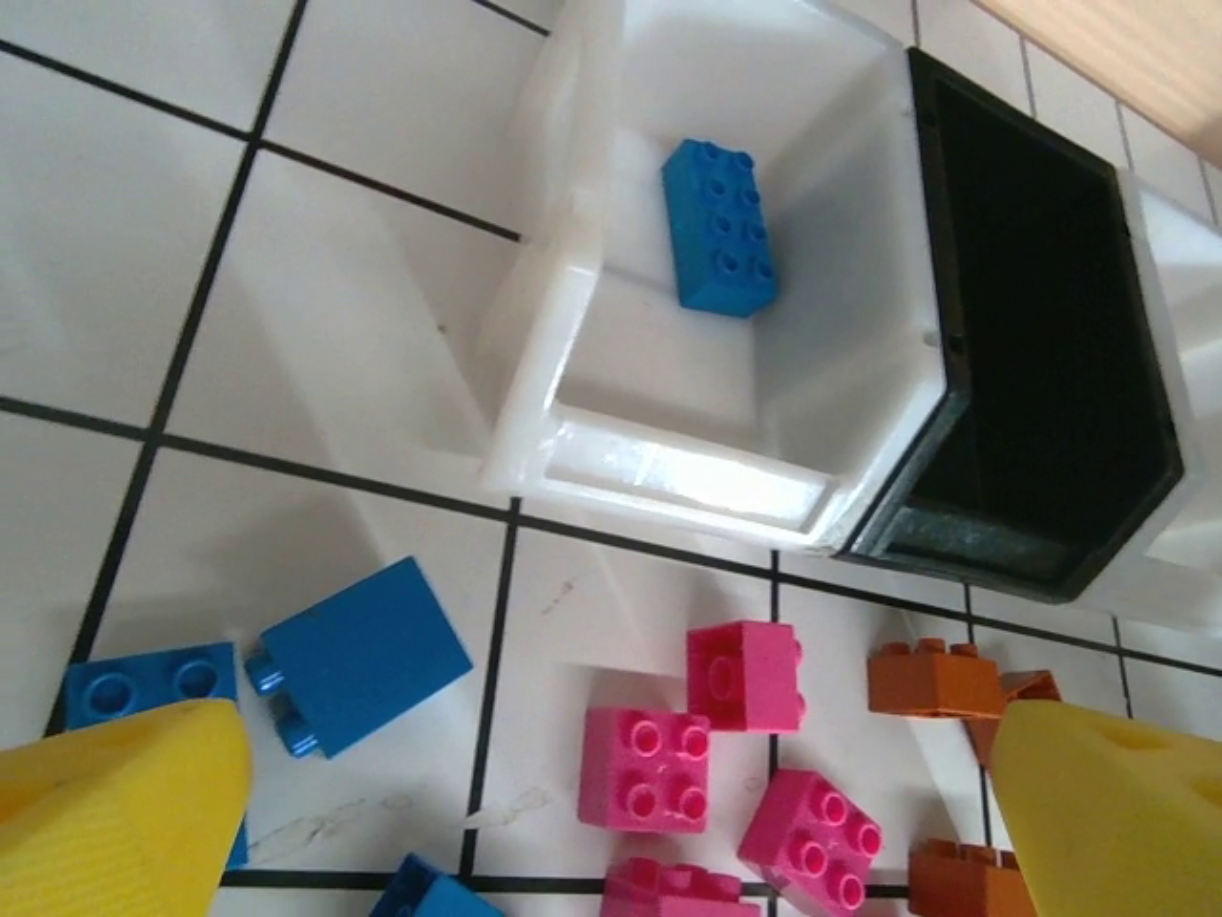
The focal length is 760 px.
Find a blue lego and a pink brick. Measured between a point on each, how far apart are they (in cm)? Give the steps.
Blue lego: pixel (718, 234), depth ≈ 27.6 cm
Pink brick: pixel (642, 755), depth ≈ 20.3 cm
Difference across the image ≈ 16.5 cm
Depth difference = 27.6 − 20.3 = 7.3 cm
Total distance = √(difference across the image² + depth difference²) = √(16.5² + 7.3²) = 18.0 cm
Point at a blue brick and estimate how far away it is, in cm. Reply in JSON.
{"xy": [107, 688], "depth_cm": 15.8}
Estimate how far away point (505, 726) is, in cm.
21.3
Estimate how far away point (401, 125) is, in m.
0.256
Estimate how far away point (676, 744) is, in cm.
21.0
